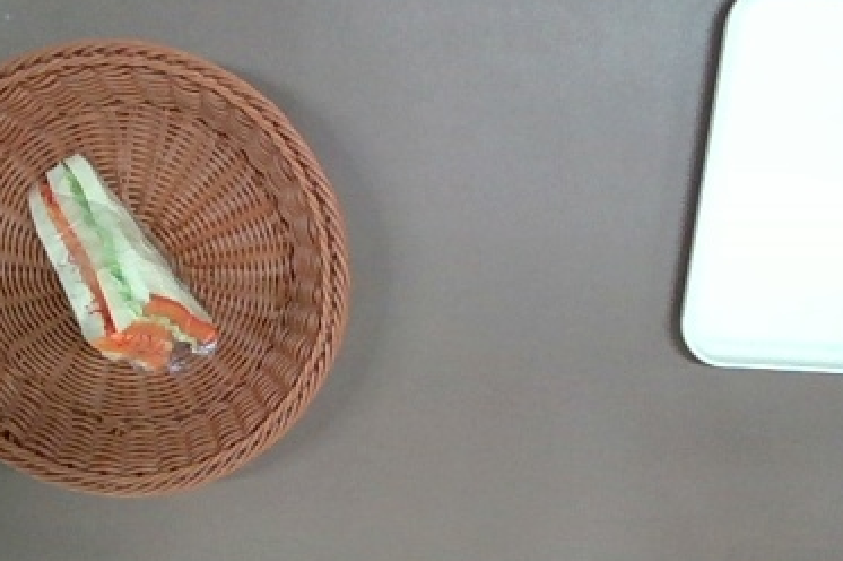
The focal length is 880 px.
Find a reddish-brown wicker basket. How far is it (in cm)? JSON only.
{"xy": [206, 164], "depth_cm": 58.2}
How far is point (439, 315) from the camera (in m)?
0.621
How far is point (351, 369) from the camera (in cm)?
62.6
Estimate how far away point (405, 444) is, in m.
0.637
